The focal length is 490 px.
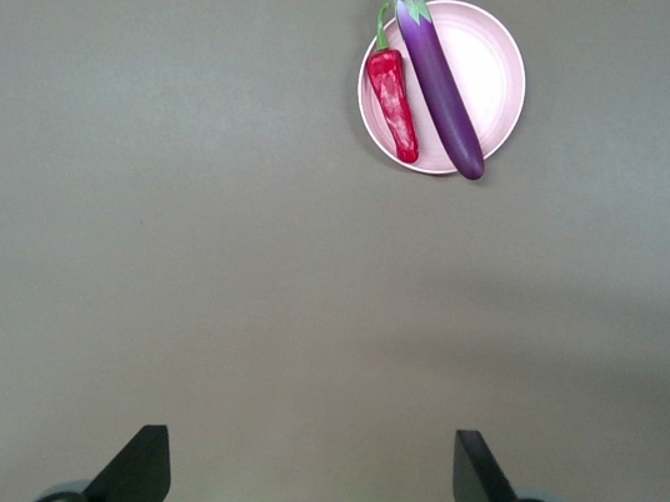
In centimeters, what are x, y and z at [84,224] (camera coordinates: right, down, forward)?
(-34.0, -3.6, 66.2)

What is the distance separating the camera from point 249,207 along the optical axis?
2.115ft

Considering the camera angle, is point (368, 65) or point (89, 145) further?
point (89, 145)

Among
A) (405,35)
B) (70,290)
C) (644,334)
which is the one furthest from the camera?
(70,290)

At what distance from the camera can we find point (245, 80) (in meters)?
0.624

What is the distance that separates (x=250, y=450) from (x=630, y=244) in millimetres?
593

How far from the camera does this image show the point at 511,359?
2.127ft

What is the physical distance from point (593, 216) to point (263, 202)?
0.427 metres

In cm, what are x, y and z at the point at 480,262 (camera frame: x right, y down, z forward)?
(19.1, 1.6, 63.4)

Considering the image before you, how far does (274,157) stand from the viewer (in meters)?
0.634

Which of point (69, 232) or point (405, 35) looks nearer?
point (405, 35)

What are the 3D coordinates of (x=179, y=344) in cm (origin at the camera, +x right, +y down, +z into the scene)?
(-21.9, 13.1, 67.7)

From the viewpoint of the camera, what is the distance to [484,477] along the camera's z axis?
118 millimetres

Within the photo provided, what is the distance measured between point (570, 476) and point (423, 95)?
56.2cm

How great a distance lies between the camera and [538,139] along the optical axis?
0.609 m

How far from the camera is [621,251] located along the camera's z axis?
620mm

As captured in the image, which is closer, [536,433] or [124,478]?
[124,478]

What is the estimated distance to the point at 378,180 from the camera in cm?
62.9

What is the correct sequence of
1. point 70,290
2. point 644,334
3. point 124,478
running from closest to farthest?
point 124,478 → point 644,334 → point 70,290

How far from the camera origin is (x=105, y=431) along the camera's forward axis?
0.704 meters

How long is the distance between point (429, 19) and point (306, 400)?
0.508 m

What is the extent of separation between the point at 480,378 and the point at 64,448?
620mm

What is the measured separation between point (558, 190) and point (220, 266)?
452mm
